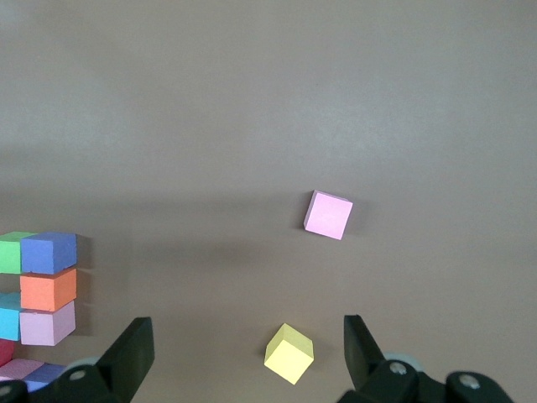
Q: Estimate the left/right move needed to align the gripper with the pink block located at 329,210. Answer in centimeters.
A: right: 11
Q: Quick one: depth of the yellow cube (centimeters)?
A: 55
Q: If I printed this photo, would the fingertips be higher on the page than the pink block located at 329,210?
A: no
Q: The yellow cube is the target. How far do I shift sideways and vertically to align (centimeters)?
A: right: 5 and down: 23
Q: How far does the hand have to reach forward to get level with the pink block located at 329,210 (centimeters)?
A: 35
